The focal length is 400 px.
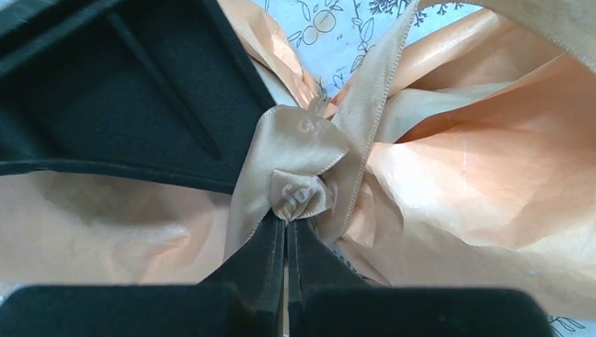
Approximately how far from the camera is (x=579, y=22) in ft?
0.331

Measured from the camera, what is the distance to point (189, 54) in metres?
0.109

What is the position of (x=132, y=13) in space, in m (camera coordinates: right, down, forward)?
(-0.043, -0.040, 0.100)

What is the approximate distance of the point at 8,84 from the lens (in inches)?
3.59

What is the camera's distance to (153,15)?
4.07 inches

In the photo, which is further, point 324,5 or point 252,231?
point 324,5

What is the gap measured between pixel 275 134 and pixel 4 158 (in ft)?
0.227

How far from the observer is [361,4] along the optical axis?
0.631 ft

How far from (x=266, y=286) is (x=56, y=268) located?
0.164 m

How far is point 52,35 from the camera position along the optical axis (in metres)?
0.090

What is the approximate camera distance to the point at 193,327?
3.2 cm

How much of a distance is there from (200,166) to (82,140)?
32mm

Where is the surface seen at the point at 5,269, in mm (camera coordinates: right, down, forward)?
(-150, 52, 200)

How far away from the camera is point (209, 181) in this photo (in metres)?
0.117

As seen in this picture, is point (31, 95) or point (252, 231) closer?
point (31, 95)

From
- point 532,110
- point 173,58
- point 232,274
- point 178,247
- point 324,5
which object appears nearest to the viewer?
point 232,274

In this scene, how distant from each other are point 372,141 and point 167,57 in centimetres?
7.5
